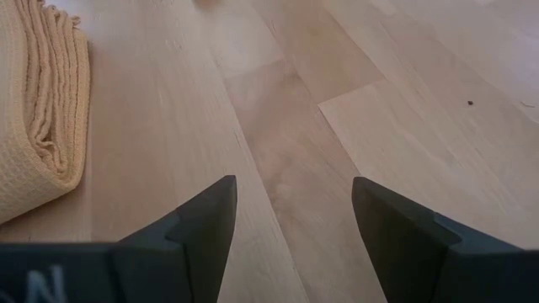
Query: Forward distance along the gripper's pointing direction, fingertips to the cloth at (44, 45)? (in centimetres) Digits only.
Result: 10.1
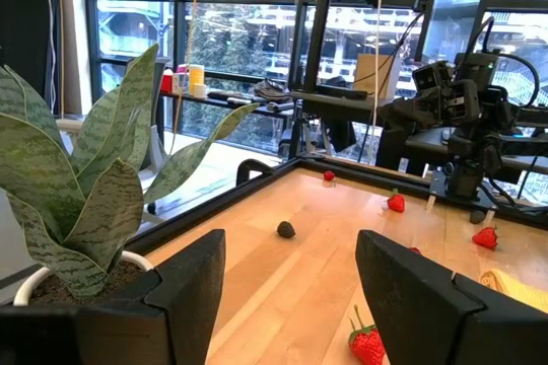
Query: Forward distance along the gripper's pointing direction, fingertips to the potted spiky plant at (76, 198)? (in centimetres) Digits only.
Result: 7.3
